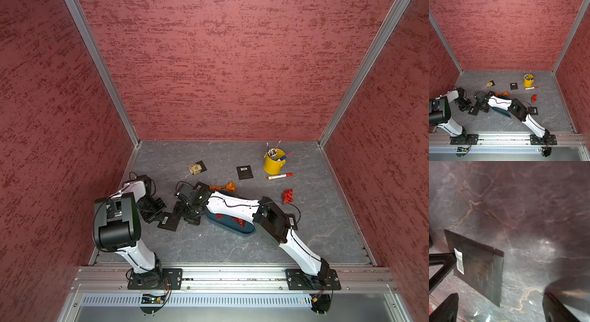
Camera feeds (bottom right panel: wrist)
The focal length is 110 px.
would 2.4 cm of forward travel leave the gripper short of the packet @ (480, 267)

yep

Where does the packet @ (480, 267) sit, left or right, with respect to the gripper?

left

